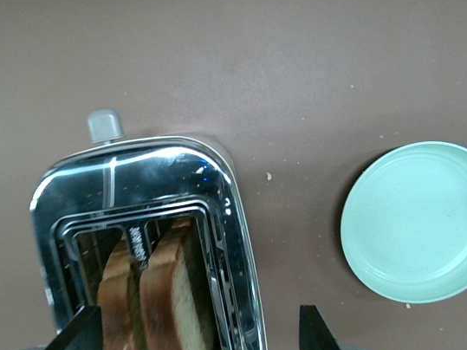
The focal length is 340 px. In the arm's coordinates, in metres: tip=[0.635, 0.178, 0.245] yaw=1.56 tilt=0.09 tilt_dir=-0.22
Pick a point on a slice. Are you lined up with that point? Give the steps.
Slice: at (177, 305)
Where the gripper would land: (210, 254)
Gap right in the image ≈ -0.019 m
Gap up in the image ≈ -0.019 m
Image right, in the arm's axes = (cos(yaw), sin(yaw)) = (cos(1.56), sin(1.56)) = (0.011, 1.000)
Image up, in the arm's axes = (-sin(yaw), cos(yaw)) = (-1.000, 0.011)
Move = gap right × image right + gap up × image up = -0.019 × (0.011, 1.000) + (-0.019) × (-1.000, 0.011) = (0.019, -0.019) m
Goal = tip + move = (0.635, 0.178) + (0.019, -0.019) = (0.654, 0.159) m
Distance to move = √(0.019² + (-0.019)²) = 0.027 m
Lined up (within 0.02 m)? 0.027 ≥ 0.02, so no
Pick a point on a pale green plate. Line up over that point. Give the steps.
Pale green plate: at (419, 218)
Where the gripper would land: (210, 254)
Gap right in the image ≈ 0.249 m
Gap up in the image ≈ -0.029 m, after correcting for the viewing angle (in raw pixels, the point is above the landing spot)
Image right, in the arm's axes = (cos(yaw), sin(yaw)) = (cos(1.56), sin(1.56)) = (0.011, 1.000)
Image up, in the arm's axes = (-sin(yaw), cos(yaw)) = (-1.000, 0.011)
Move = gap right × image right + gap up × image up = 0.249 × (0.011, 1.000) + (-0.029) × (-1.000, 0.011) = (0.032, 0.249) m
Goal = tip + move = (0.635, 0.178) + (0.032, 0.249) = (0.667, 0.427) m
Distance to move = √(0.032² + 0.249²) = 0.251 m
Lined up to begin with (within 0.02 m)? 0.251 ≥ 0.02, so no
